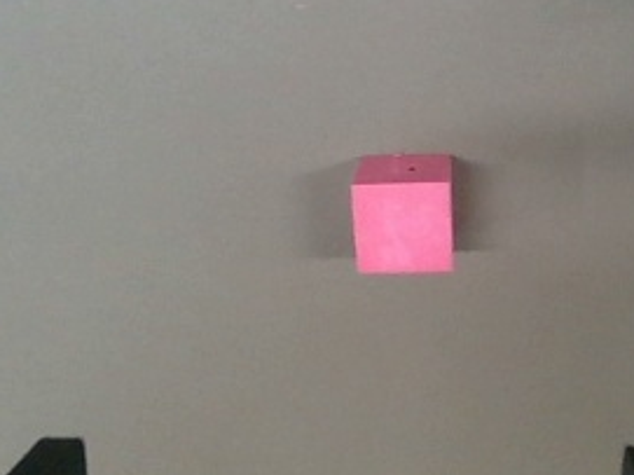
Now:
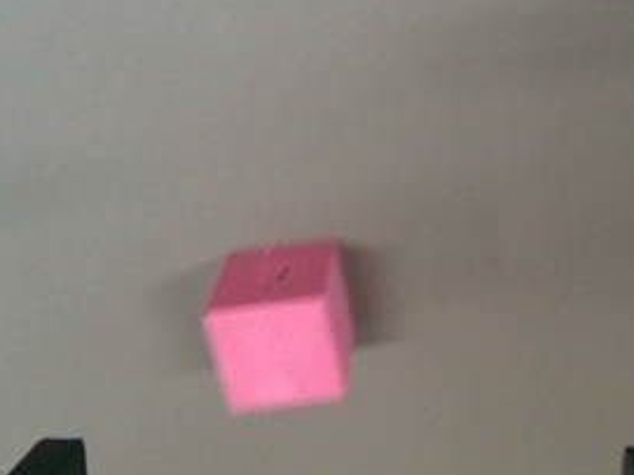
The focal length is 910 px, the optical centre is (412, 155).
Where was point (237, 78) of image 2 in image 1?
[396, 9]
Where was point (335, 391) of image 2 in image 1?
[444, 266]
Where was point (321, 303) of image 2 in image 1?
[444, 188]
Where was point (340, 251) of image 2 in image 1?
[455, 162]
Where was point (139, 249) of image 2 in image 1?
[292, 143]
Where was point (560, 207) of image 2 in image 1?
out of view
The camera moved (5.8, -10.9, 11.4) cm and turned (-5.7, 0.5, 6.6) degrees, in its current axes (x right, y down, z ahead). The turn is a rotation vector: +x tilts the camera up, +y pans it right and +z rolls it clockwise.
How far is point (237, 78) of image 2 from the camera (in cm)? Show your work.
In image 1: (396, 9)
Lens distortion: small
With the camera's turn undone = (396, 9) rotated by (5.7, -0.5, -6.6) degrees = (365, -82)
Shift in y = -82 - 78 = -160 px
Pixels from centre = -82 - 155 = -237 px
Depth = (focal length × move down - pixels from centre × move ahead) / shift = (910 × (-10.9) - (-237) × 11.4) / (-160) = (-9919 - (-2701.8)) / (-160) = -7217.2 / (-160) = 45.1 cm
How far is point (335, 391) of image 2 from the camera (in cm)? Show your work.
In image 1: (444, 266)
Lens distortion: small
With the camera's turn undone = (444, 266) rotated by (5.7, -0.5, -6.6) degrees = (443, 171)
Shift in y = 171 - 391 = -220 px
Pixels from centre = 171 - 155 = 16 px
Depth = (focal length × move down - pixels from centre × move ahead) / shift = (910 × (-10.9) - 16 × 11.4) / (-220) = (-9919 - 182.4) / (-220) = -10101.4 / (-220) = 45.9 cm
